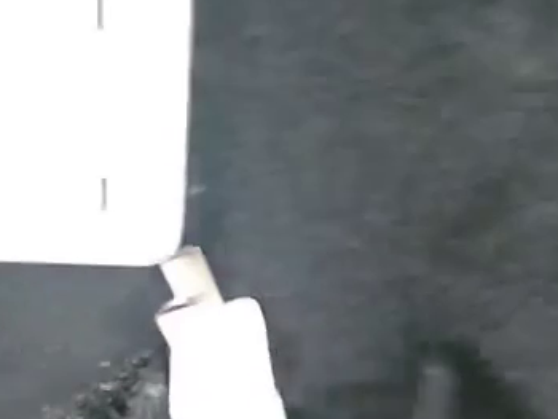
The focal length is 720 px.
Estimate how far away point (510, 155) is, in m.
0.106
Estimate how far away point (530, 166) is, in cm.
10.7
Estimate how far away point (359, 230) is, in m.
0.111
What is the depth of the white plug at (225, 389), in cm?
12.0
